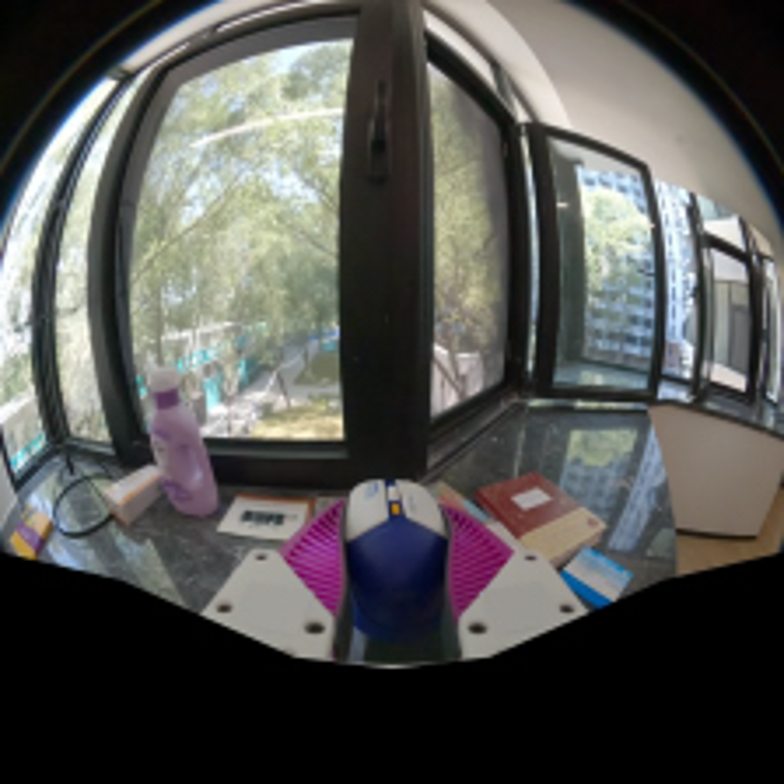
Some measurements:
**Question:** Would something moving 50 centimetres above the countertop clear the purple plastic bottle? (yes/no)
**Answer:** Yes.

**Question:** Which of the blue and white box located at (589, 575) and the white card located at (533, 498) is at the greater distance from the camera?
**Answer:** The white card is further.

